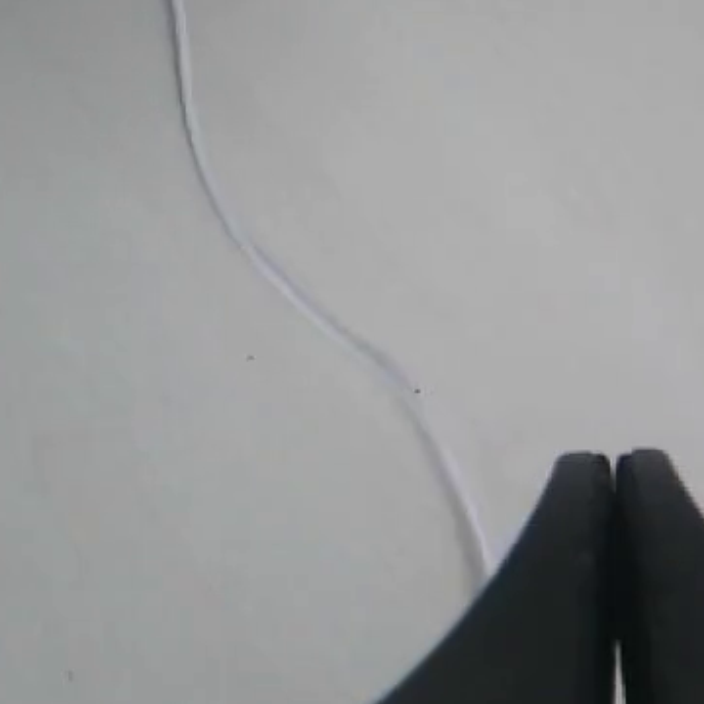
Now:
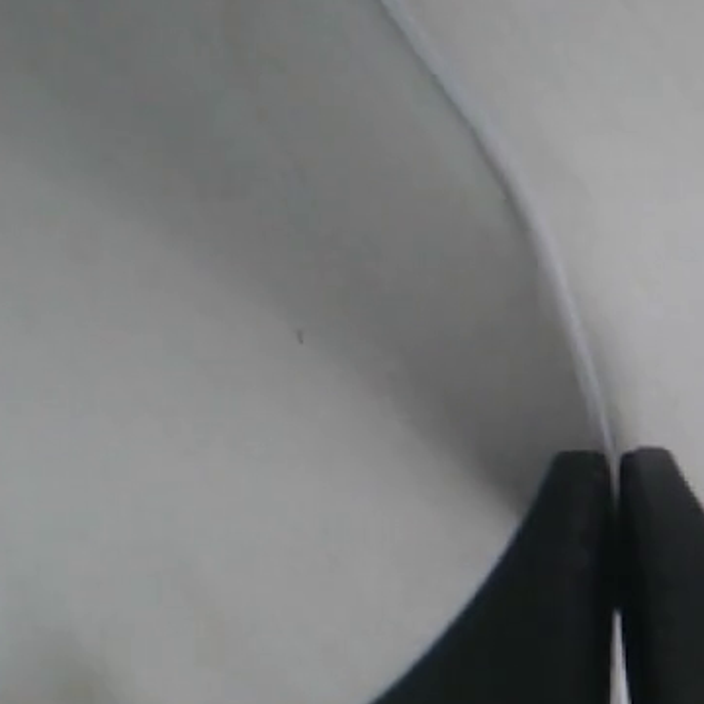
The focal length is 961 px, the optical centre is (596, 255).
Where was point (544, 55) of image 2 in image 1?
[256, 450]
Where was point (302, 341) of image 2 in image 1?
[70, 668]
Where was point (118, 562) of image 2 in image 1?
out of view
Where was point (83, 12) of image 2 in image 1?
out of view
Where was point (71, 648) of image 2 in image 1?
out of view
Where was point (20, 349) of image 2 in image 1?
out of view
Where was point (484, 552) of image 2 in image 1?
out of view
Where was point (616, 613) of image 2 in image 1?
on the gripper
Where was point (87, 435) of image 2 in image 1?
out of view
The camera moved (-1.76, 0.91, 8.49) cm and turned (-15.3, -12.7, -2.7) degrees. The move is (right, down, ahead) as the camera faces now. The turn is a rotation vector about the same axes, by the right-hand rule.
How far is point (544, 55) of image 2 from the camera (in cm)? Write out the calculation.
Same point in image 1: (256, 450)
Lens distortion: small
With the camera's turn undone = (256, 450) rotated by (15.3, 12.7, 2.7) degrees = (484, 176)
Parallax in y = 176 - 55 = 121 px
Pixels from centre = 176 - 255 = -79 px
Depth = (focal length · move down - pixels from centre · move ahead) / parallax = (961 · 0.91 - (-79) · 8.49) / 121 = (874.51 - (-670.71)) / 121 = 1545.22 / 121 = 12.8 cm
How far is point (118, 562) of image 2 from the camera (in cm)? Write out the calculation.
Same point in image 1: out of view, so can't triangulate
Depth by eye ≈ 13.3 cm
